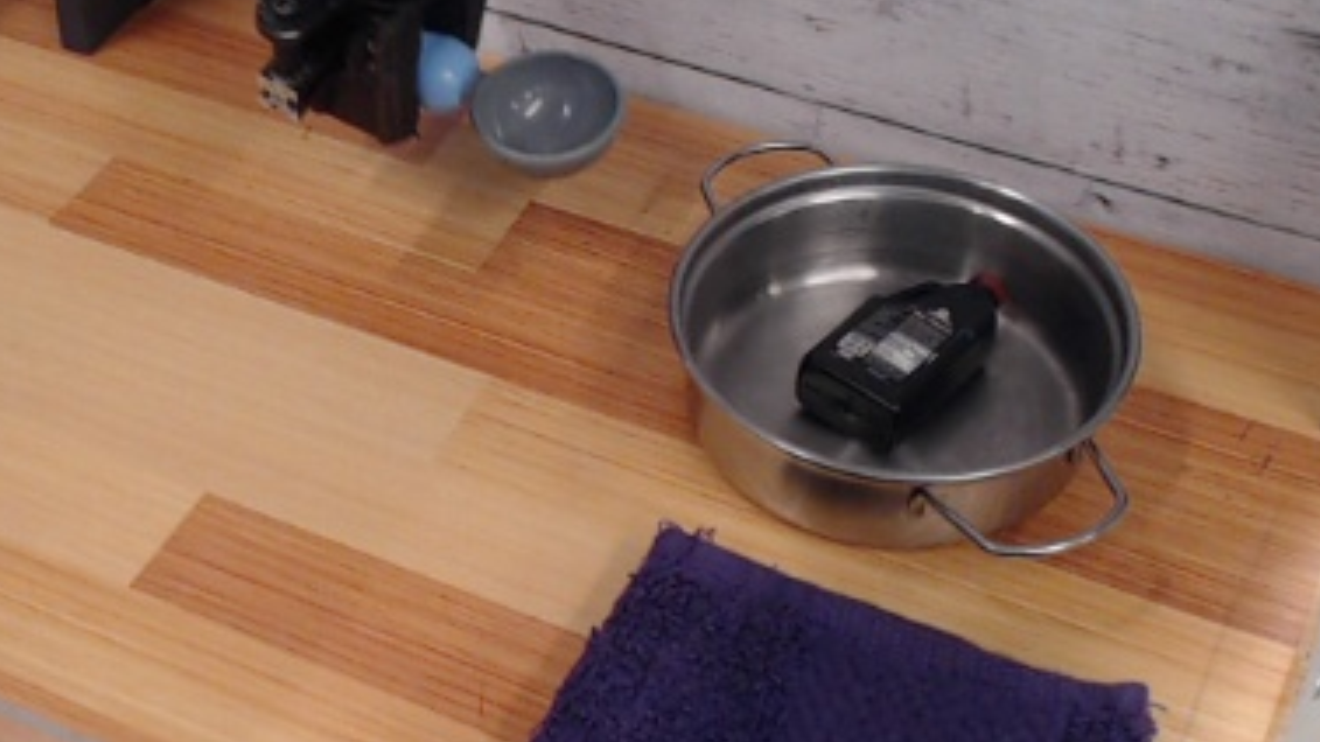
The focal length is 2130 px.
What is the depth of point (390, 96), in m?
0.496
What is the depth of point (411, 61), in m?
0.496
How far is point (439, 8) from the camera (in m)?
0.526
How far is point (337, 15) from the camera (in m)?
0.478
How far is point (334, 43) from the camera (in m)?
0.474
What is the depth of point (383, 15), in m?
0.475
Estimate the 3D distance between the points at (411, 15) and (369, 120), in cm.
4.1
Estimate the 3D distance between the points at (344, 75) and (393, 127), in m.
0.017
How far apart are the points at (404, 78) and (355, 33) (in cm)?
2.2
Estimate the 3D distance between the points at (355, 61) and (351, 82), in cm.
2.2
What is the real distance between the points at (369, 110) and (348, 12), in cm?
4.3
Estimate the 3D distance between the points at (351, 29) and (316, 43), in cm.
1.0
